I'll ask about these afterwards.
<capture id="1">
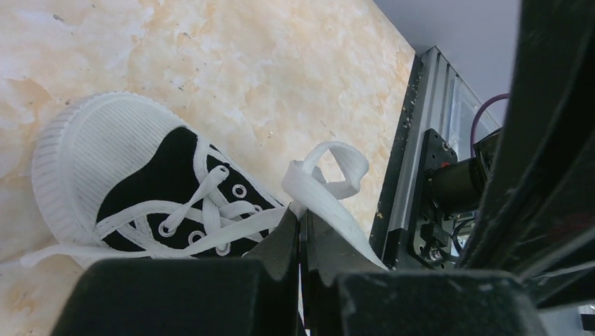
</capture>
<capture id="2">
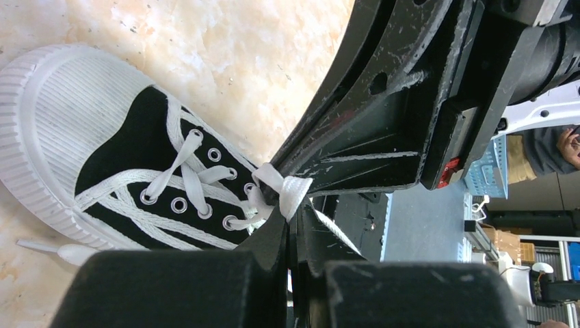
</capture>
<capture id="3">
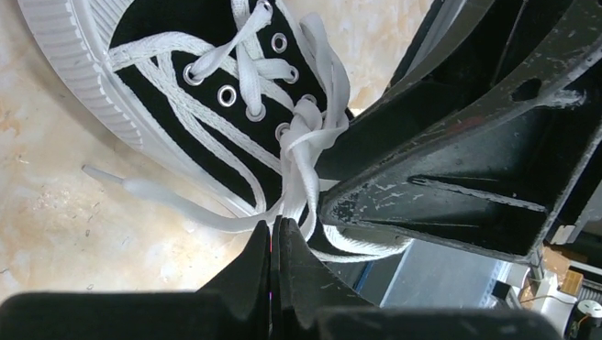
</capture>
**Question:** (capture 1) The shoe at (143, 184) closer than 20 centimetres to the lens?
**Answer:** Yes

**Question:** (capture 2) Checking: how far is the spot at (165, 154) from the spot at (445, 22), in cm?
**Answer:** Around 14.4 centimetres

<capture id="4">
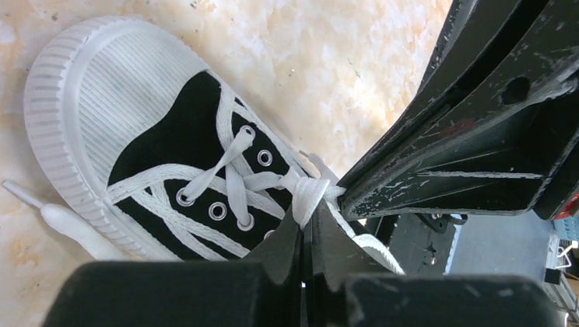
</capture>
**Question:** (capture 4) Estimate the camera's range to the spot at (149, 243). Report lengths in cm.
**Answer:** Around 15.8 centimetres

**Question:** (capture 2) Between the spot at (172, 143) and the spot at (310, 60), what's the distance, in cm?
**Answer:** Around 23.6 centimetres

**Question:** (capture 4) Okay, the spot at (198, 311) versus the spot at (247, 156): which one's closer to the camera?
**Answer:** The spot at (198, 311)

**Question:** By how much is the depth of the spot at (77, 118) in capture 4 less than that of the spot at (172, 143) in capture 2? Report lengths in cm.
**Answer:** 2.7 centimetres

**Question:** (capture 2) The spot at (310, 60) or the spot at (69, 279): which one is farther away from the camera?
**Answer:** The spot at (310, 60)

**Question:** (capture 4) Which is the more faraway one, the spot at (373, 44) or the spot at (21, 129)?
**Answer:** The spot at (373, 44)

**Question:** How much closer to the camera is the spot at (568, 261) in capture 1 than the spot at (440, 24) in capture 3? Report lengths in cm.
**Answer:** 30.3 centimetres

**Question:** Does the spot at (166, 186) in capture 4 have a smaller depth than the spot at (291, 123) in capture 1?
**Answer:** Yes

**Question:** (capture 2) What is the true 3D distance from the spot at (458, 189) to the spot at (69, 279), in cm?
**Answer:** Around 77.8 centimetres

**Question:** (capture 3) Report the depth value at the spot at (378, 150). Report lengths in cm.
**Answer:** Around 17.6 centimetres

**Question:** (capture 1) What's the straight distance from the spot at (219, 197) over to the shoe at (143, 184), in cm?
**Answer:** Around 3.9 centimetres

